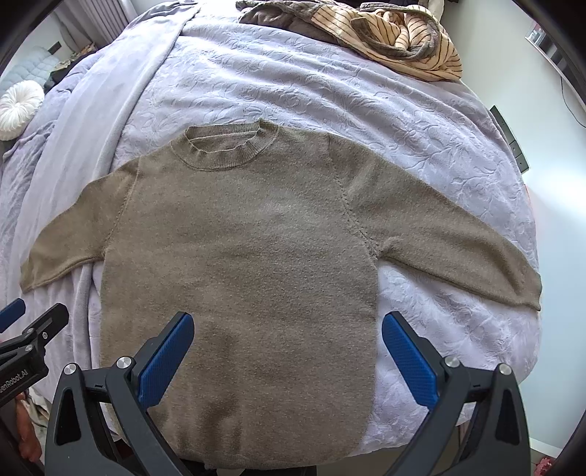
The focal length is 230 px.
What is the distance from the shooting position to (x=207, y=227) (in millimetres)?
302

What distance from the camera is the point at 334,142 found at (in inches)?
12.75

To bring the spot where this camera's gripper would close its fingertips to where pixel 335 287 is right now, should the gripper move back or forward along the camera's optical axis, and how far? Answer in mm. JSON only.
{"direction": "forward", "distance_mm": 147}

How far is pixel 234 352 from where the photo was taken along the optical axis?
256 mm

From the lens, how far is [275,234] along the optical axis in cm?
29.6

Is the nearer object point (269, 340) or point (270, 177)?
point (269, 340)

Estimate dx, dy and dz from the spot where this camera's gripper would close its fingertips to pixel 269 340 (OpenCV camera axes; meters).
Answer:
(-0.024, 0.071, 0.131)

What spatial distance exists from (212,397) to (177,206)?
0.28m

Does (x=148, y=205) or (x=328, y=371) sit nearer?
(x=328, y=371)

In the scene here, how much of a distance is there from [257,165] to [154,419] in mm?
424

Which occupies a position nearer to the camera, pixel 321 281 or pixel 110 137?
pixel 321 281

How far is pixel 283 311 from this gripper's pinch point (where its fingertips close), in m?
0.15

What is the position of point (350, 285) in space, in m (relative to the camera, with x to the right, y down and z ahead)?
(0.078, 0.042, 0.276)

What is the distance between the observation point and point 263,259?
0.943ft

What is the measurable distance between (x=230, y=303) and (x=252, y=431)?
179mm

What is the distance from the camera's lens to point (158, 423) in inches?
8.71

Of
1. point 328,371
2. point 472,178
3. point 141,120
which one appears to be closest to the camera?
point 328,371

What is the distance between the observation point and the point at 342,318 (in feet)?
0.87

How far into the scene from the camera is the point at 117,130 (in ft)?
1.14

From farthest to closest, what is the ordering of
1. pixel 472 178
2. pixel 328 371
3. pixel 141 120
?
pixel 141 120 > pixel 472 178 > pixel 328 371

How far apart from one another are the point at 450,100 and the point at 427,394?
0.58 m

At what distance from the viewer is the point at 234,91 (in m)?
0.36

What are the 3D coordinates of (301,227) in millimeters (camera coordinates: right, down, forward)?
(18, -32, 298)

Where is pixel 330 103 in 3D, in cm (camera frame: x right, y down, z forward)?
(7.6, -27.1, 34.2)

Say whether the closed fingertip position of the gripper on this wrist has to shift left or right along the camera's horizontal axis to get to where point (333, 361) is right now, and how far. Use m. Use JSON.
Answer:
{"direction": "right", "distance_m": 0.054}

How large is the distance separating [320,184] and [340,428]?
0.34 m

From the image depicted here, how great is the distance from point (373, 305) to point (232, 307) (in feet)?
0.59
